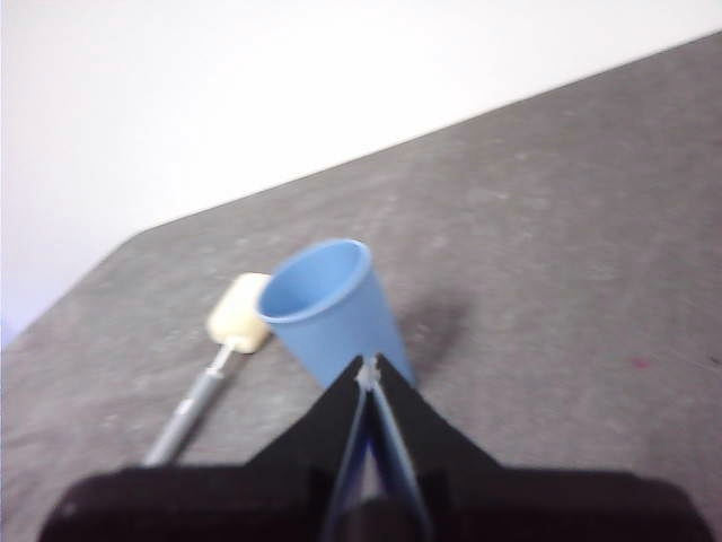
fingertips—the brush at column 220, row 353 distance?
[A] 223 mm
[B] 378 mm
B

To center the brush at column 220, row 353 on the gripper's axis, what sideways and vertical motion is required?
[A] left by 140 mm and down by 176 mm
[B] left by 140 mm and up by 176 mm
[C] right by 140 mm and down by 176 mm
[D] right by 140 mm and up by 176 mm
A

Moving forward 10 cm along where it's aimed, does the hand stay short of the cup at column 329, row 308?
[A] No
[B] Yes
B

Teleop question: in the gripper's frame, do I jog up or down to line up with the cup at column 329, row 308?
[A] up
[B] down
B

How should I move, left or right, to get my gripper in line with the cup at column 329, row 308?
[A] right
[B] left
B

